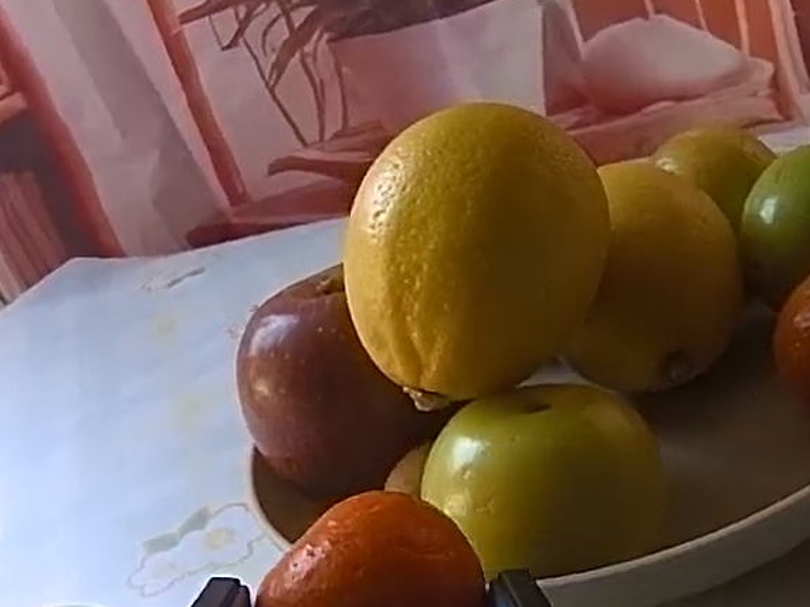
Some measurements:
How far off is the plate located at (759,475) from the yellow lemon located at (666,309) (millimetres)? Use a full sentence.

Measured point to point, the yellow lemon located at (666,309) and the plate located at (759,475) are 44 millimetres apart.

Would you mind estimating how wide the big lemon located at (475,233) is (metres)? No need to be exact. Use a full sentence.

The big lemon located at (475,233) is roughly 0.05 metres across.

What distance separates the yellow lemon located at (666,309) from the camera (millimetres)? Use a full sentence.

The yellow lemon located at (666,309) is at a depth of 240 millimetres.

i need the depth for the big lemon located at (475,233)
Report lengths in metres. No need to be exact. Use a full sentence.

The distance from the camera to the big lemon located at (475,233) is 0.21 metres.

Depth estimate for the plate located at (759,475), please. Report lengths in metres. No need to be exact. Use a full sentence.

The distance between the lens and the plate located at (759,475) is 0.22 metres.

